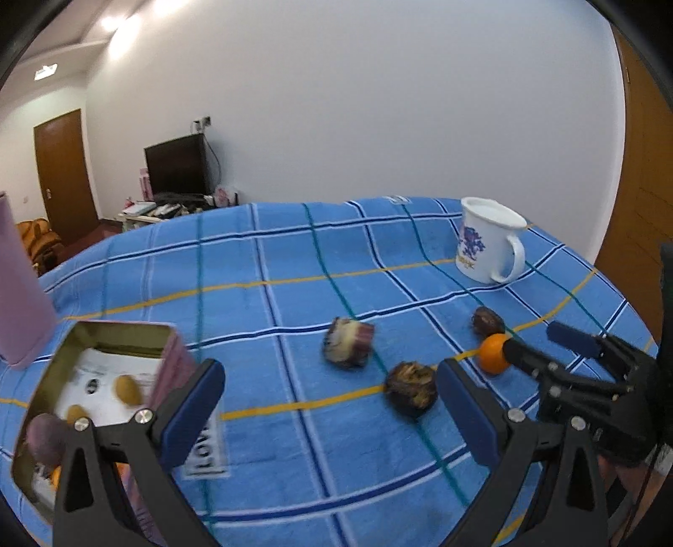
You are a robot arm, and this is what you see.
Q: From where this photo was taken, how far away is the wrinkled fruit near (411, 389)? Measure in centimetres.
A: Close to 16.2 cm.
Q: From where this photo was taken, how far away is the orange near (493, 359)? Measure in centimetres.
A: Close to 18.2 cm.
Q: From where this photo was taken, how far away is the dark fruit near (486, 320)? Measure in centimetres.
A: Close to 21.5 cm.
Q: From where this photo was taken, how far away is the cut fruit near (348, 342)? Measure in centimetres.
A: Close to 19.2 cm.
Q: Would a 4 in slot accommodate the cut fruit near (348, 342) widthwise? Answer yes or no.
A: yes
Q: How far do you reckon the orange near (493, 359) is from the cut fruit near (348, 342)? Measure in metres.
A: That's roughly 0.128 m.
